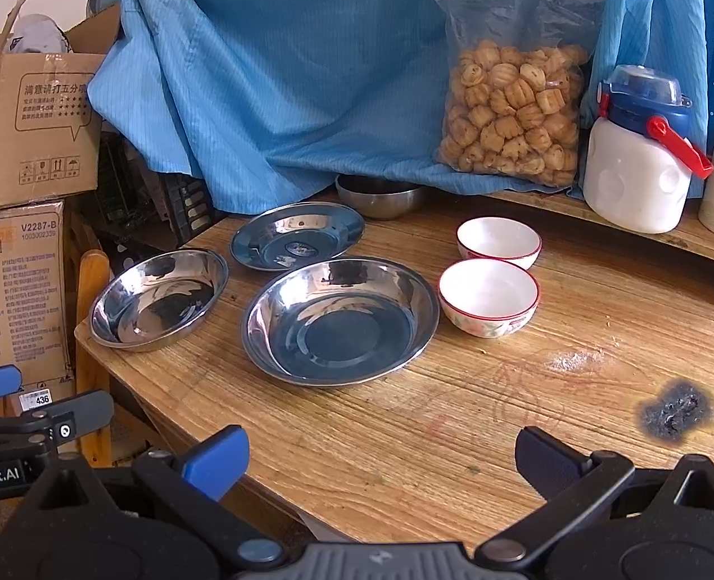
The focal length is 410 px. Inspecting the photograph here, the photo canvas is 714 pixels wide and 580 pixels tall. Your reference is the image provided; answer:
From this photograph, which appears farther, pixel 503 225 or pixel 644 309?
pixel 503 225

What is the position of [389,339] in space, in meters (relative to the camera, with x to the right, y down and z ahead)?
(0.027, 0.040, 0.339)

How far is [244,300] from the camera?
42.1 centimetres

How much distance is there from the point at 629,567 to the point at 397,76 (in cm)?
58.1

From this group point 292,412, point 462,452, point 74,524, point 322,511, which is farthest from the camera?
point 292,412

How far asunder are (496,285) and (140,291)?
38.7 centimetres

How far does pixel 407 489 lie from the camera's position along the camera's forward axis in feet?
0.792

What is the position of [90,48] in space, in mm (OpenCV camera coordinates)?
(-371, -344, 416)

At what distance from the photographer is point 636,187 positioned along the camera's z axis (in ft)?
1.025

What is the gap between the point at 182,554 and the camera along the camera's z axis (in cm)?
4.8

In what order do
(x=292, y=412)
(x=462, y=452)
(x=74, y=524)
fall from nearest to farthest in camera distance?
(x=74, y=524) → (x=462, y=452) → (x=292, y=412)

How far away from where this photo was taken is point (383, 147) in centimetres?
54.3

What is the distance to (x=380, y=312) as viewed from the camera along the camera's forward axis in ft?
1.209

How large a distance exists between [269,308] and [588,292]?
0.317 m

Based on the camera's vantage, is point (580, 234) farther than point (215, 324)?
Yes

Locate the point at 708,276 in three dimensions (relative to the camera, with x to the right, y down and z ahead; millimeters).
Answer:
(433, -29, 379)

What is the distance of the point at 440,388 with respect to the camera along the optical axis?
30.6 centimetres

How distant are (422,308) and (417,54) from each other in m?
0.362

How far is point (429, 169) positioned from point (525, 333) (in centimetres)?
23.1

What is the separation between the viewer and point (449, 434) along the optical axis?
271 millimetres

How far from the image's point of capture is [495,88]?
0.386m

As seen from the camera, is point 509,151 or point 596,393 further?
point 509,151

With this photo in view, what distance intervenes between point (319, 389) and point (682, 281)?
0.425 metres
